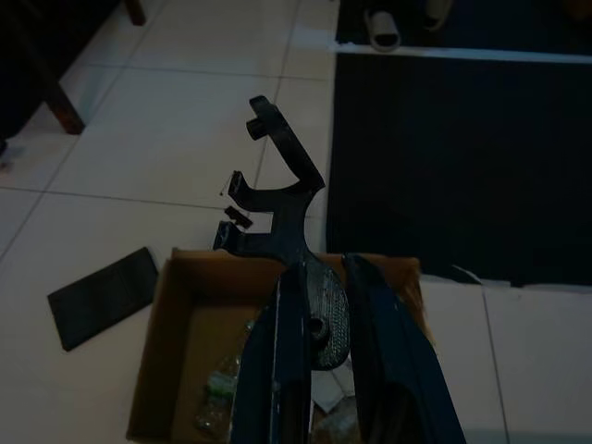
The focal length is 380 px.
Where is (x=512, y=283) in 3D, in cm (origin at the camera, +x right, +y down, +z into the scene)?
(46.9, 13.5, 81.7)

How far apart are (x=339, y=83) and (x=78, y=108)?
789 mm

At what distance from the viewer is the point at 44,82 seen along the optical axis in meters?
0.920

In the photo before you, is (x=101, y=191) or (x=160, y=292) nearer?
(x=160, y=292)

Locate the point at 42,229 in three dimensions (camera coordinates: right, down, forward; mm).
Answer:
(-611, 20, 897)

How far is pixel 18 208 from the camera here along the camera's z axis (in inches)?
36.58

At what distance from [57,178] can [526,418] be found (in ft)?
3.865

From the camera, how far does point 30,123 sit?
1.077m

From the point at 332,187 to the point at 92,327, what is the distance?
24.39 inches

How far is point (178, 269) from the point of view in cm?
68.7

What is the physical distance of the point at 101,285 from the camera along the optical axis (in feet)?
2.668

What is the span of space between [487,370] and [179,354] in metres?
0.589

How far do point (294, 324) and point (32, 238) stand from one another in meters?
1.024

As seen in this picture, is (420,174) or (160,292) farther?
(420,174)

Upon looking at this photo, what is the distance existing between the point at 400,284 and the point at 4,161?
105.8 cm

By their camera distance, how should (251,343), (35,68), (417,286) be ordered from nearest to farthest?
(251,343)
(417,286)
(35,68)

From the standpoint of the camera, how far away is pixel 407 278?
2.160ft

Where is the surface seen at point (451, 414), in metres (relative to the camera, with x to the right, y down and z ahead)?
(0.027, 0.034, 0.066)

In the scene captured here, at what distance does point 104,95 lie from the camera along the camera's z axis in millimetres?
1141

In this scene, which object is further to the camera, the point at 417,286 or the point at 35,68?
the point at 35,68

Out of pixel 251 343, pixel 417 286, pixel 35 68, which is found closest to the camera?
pixel 251 343

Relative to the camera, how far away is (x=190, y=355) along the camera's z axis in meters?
0.729

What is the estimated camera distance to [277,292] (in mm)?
88
